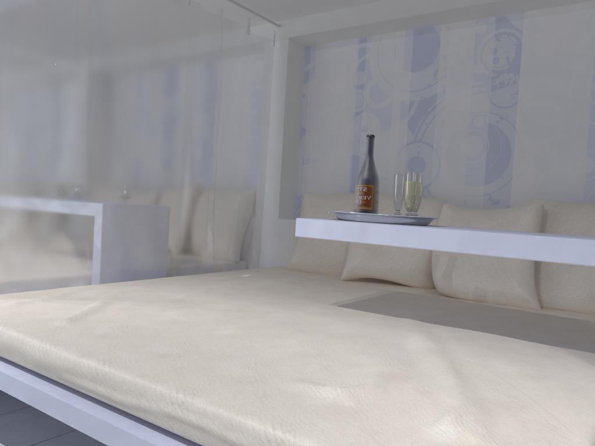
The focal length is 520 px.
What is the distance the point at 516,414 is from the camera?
1020 mm

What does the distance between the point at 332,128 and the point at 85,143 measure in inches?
63.4

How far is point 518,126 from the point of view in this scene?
107 inches

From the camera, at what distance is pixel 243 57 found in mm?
3154

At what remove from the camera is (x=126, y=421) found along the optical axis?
112 cm

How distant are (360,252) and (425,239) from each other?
1.24 metres

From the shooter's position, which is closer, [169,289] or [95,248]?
[169,289]

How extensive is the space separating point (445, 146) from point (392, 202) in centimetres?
47

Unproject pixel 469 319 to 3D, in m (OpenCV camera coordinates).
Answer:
(0.65, 0.36, 1.95)

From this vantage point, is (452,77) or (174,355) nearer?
(174,355)

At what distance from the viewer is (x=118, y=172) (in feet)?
8.11

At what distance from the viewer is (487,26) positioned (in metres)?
2.82

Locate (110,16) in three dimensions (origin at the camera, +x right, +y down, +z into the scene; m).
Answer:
(-0.86, -0.94, 2.36)

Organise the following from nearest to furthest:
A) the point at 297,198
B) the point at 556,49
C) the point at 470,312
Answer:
the point at 470,312 → the point at 556,49 → the point at 297,198

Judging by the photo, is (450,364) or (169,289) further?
(169,289)

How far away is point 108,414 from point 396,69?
2.61 m

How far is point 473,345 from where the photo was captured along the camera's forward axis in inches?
60.4

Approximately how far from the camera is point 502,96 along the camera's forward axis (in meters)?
2.78

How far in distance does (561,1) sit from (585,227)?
1151 mm

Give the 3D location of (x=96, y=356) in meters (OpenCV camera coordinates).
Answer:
(-0.49, 0.32, 1.25)

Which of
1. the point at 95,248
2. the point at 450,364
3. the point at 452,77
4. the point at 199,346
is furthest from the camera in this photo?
the point at 452,77

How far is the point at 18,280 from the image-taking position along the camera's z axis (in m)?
2.15

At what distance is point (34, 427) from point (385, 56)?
2655 mm
